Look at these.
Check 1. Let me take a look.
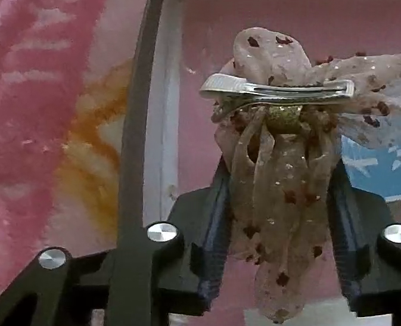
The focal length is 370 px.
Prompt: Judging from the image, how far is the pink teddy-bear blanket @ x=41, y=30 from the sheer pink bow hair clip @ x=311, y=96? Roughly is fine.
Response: 205 mm

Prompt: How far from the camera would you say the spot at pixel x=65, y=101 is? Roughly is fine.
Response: 206 mm

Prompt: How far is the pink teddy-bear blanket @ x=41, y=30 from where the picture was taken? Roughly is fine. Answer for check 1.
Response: 228 mm

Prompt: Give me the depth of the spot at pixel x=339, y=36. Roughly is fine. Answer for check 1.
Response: 206 mm

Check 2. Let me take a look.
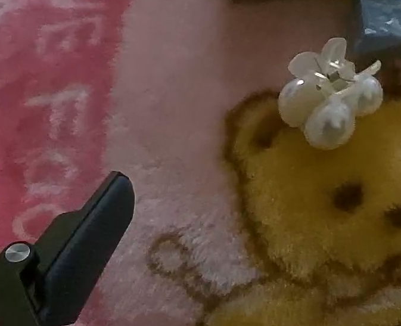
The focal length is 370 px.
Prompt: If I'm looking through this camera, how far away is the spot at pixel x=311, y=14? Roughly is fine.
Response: 192 mm

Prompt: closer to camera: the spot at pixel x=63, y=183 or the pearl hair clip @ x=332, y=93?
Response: the pearl hair clip @ x=332, y=93

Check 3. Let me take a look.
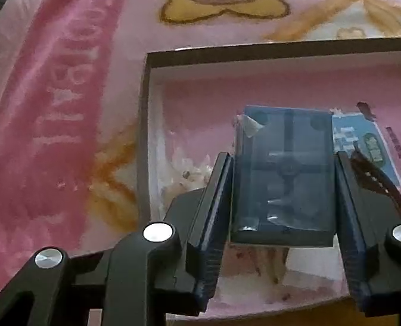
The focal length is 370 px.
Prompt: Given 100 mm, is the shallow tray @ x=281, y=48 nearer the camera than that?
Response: no

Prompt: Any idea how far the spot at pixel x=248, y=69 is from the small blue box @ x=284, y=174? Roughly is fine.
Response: 251 mm

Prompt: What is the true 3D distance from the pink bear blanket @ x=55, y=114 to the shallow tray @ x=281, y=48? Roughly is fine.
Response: 225 mm

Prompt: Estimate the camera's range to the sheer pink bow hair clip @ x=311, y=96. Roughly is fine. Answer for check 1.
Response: 99 mm

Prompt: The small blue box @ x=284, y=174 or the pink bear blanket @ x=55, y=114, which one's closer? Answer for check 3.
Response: the small blue box

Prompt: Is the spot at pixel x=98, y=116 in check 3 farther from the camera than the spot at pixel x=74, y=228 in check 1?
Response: yes

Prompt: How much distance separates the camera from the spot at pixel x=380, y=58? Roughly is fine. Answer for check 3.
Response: 340 mm

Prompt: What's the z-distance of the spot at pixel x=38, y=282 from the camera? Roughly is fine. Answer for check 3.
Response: 73 mm

